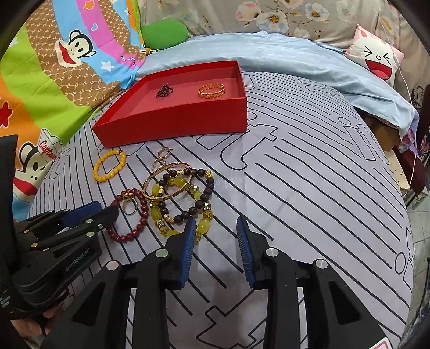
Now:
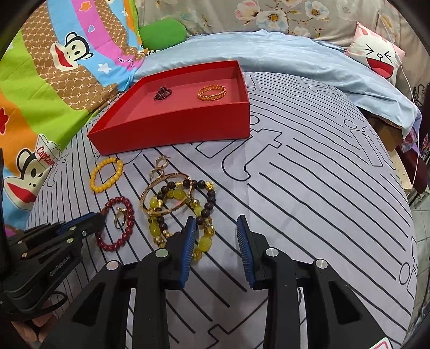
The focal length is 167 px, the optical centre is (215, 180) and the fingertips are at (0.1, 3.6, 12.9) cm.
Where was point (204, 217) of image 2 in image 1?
[203, 201]
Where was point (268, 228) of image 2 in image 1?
[263, 213]
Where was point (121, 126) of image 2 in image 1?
[124, 119]
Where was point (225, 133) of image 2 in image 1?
[224, 127]
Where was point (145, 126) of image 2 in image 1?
[149, 119]
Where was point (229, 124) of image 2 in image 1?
[227, 119]
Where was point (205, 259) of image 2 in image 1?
[204, 241]
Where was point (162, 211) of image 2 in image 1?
[163, 196]
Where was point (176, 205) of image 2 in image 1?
[176, 191]
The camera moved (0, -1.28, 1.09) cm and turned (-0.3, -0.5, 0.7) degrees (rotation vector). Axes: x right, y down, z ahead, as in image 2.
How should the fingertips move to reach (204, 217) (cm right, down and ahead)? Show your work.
Match in image 1: (203, 201)
Lens distortion: small
With the camera's turn undone = (203, 201) rotated by (0.3, 0.5, -0.7) degrees = (205, 200)
Parallax in y = 200 − 217 = -17 px
Pixels from centre = 200 − 180 = 20 px
Depth = (focal length × move down − pixels from centre × move ahead) / parallax = (167 × (-1.28) − 20 × 1.09) / (-17) = (-213.76 − 21.8) / (-17) = -235.56 / (-17) = 13.9 cm
Right of the camera = (x − centre x) × depth / focal length = (204 − 215) × 13.9 / 167 = -0.9 cm
Down from the camera = (y − centre y) × depth / focal length = (217 − 180) × 13.9 / 167 = 3.1 cm
Offset = (right, down, depth) − fingertips = (-0.9, 3.1, 13.9) − (0.1, 3.6, 12.9) = (-1.0, -0.5, 1.0) cm
Between the fingers? maybe
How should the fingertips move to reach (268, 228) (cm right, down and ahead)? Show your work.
Match in image 1: (263, 213)
Lens distortion: too large to triangulate
Depth by eye ≈ 13.5 cm
Right of the camera ≈ 4.5 cm
Down from the camera ≈ 4.1 cm
Offset = (right, down, depth) − fingertips = (4.5, 4.1, 13.5) − (0.1, 3.6, 12.9) = (4.4, 0.5, 0.6) cm
Between the fingers? maybe
